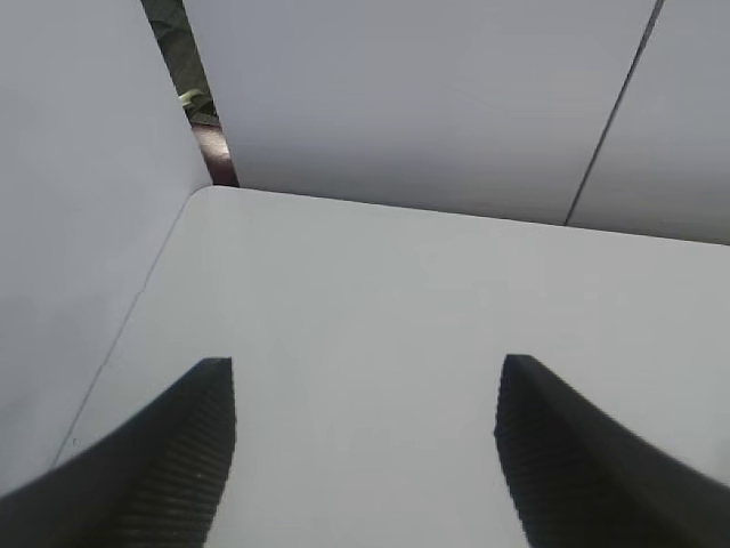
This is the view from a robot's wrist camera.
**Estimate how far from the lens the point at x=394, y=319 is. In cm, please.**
The point at x=394, y=319 sits about 52.7 cm away.

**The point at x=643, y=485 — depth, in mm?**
It's 74 mm away.

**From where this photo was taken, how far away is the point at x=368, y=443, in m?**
The camera is 0.461 m from the point at x=368, y=443.

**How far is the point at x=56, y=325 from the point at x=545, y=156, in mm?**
The distance is about 479 mm.

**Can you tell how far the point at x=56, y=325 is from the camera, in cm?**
About 44.1 cm from the camera.

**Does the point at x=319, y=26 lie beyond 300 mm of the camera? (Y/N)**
Y

